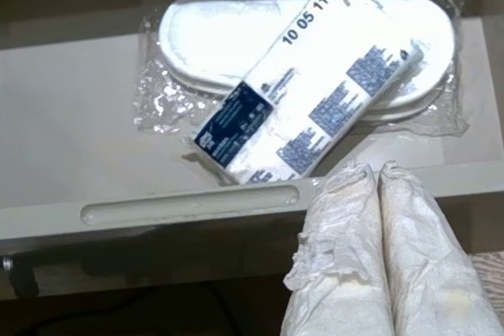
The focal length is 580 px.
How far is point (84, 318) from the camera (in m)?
0.861
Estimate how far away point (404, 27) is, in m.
0.469
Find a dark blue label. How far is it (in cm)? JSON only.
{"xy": [245, 110], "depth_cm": 47.1}
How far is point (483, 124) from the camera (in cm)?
51.3
